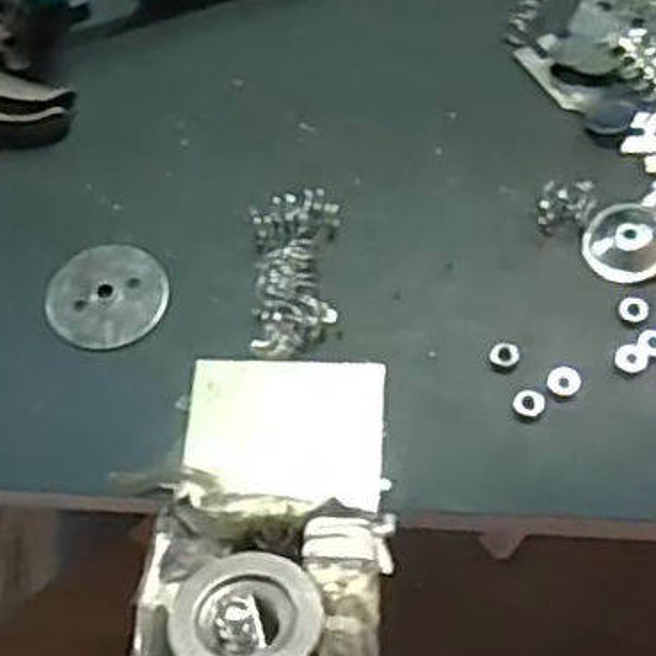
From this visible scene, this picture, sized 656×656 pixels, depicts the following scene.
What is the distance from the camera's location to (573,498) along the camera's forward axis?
0.355 m

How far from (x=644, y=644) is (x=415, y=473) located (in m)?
0.597

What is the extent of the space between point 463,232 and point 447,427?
0.088 m

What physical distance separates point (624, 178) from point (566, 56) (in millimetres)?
66

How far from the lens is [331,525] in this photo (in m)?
0.323

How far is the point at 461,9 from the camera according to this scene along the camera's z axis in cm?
46.3

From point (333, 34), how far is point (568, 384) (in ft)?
0.647

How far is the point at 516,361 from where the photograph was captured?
1.237ft

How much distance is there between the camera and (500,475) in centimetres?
36.0

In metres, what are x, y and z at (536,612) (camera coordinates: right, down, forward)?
(0.188, 0.258, 0.893)

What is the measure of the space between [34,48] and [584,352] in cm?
27.7

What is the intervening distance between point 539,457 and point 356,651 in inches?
4.13

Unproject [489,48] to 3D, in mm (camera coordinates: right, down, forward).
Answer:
(71, -122, 451)

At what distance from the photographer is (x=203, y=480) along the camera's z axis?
35.5 cm

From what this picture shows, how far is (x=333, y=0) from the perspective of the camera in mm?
472

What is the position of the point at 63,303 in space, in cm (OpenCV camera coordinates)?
(-10.6, -0.9, 40.3)

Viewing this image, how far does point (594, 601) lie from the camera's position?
0.881m

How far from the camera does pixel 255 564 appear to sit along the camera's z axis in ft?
1.040
